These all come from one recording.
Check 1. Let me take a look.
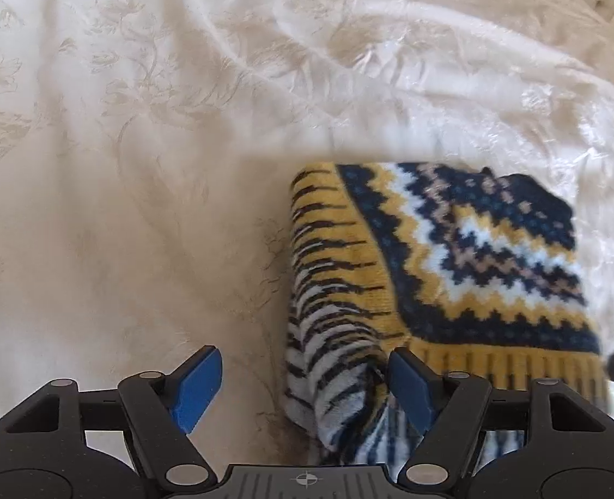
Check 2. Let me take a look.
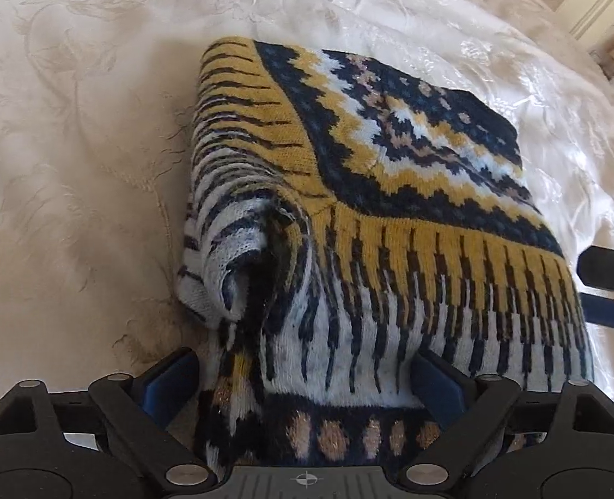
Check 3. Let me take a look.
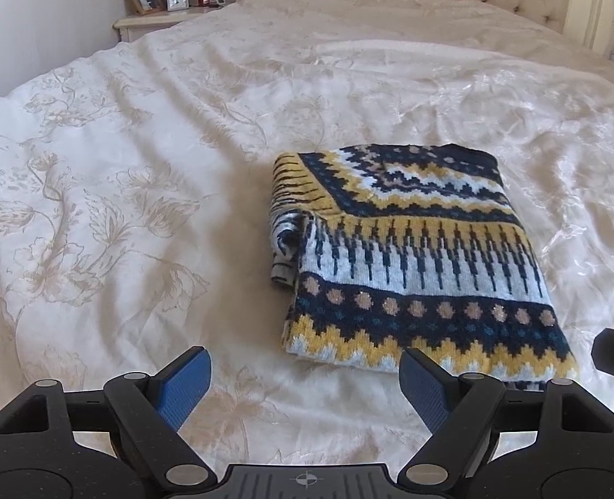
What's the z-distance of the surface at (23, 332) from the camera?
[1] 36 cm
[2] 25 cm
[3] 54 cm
[2]
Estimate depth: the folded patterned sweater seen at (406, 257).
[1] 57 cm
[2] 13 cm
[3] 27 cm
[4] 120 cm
[3]
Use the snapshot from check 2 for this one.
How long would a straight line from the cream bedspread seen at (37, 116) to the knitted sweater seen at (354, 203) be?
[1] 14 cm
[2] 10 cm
[1]
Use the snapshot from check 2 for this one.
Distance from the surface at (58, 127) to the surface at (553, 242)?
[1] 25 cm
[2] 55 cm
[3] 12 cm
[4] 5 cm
[1]
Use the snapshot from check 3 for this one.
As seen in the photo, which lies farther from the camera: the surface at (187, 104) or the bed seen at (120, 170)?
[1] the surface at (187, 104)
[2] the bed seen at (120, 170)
[1]
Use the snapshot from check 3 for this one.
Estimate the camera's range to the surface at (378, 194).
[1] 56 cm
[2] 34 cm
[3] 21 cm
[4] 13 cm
[2]
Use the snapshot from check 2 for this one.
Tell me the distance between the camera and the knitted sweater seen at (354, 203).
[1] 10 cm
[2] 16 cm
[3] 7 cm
[2]
